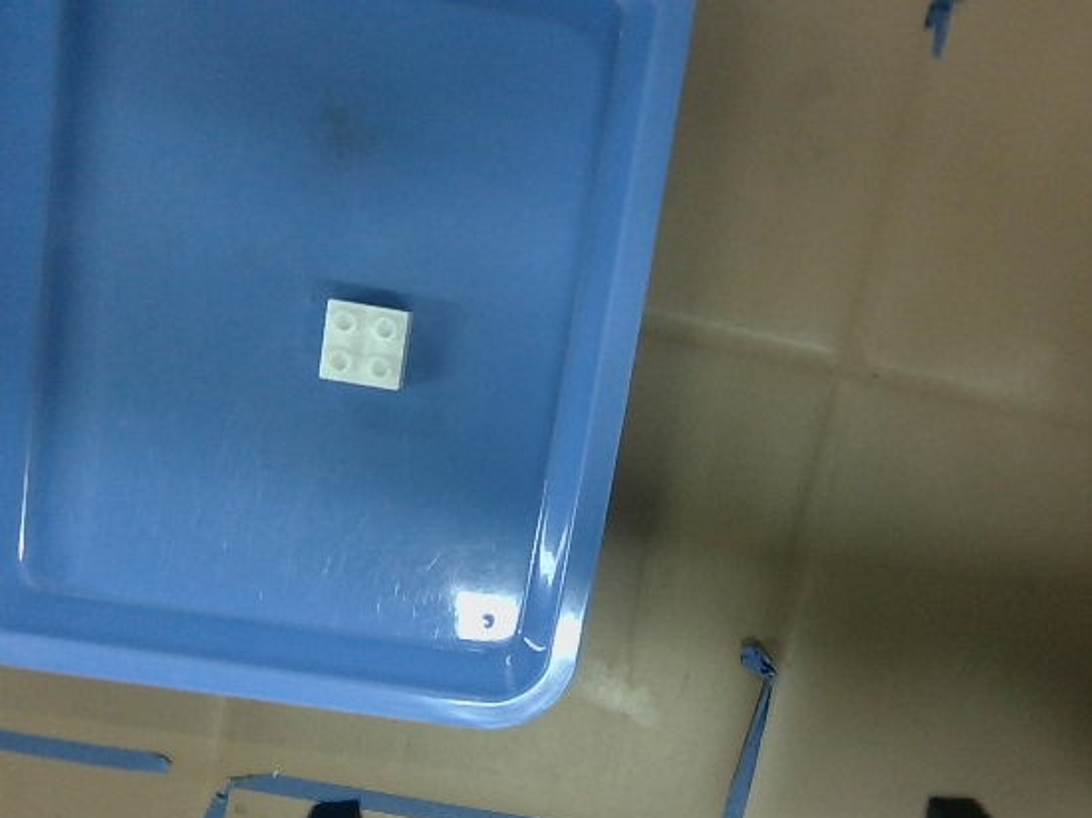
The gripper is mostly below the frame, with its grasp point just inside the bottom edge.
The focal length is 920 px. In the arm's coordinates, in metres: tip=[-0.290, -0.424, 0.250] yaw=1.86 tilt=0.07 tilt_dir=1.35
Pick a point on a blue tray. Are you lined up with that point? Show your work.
Blue tray: pixel (181, 511)
Spot straight below the gripper: (575, 538)
Gap right in the picture ≈ -0.168 m
Gap up in the picture ≈ 0.013 m
Picture right, in the arm's axes = (cos(yaw), sin(yaw)) = (cos(1.86), sin(1.86)) = (-0.285, 0.958)
Picture up, in the arm's axes = (-sin(yaw), cos(yaw)) = (-0.958, -0.285)
Move = gap right · picture right + gap up · picture up = -0.168 · (-0.285, 0.958) + 0.013 · (-0.958, -0.285) = (0.035, -0.165) m
New position = tip + move = (-0.290, -0.424) + (0.035, -0.165) = (-0.255, -0.589) m
Distance to move = √(0.035² + (-0.165)²) = 0.169 m
Lined up (within 0.02 m)? 0.169 ≥ 0.02, so no
